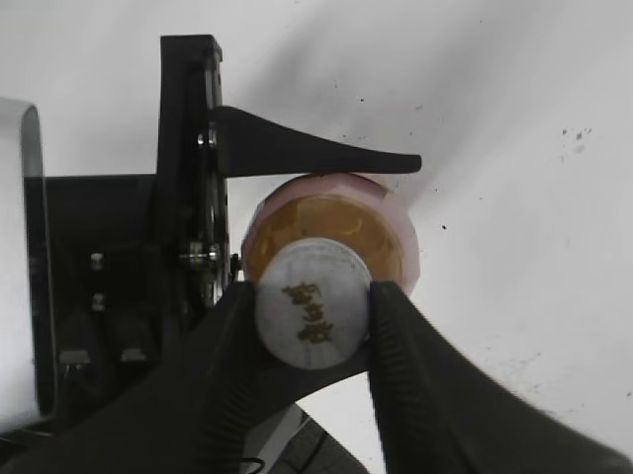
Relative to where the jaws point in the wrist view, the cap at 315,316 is 0.5 in up.
